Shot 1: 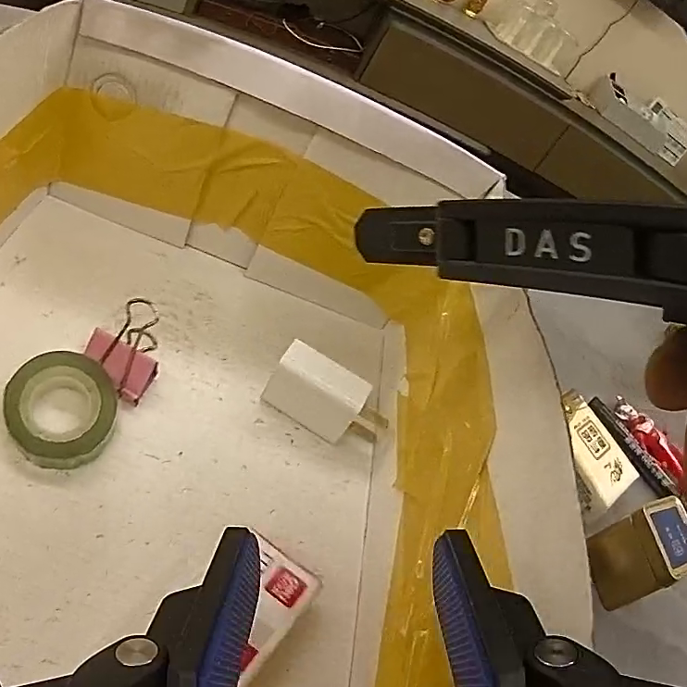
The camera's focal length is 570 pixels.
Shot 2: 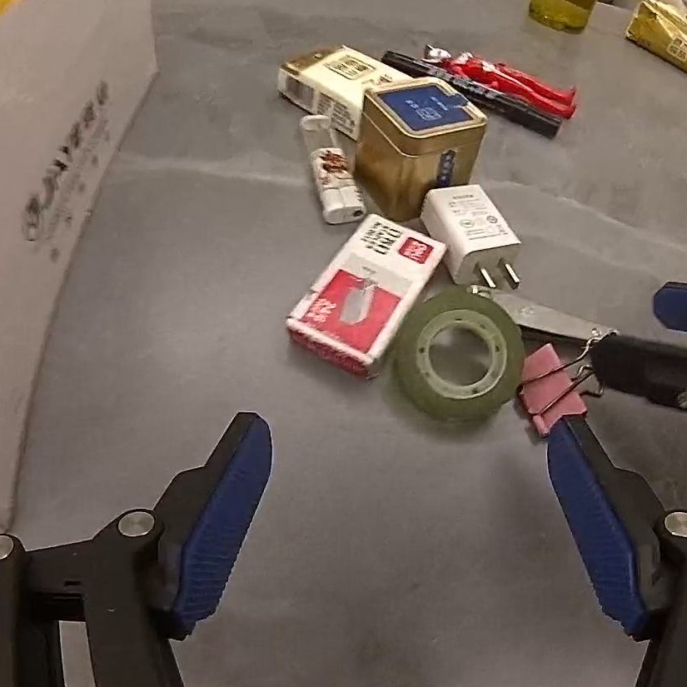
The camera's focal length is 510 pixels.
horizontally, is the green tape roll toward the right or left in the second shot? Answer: Right
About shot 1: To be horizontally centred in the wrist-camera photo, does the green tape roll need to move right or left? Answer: Right
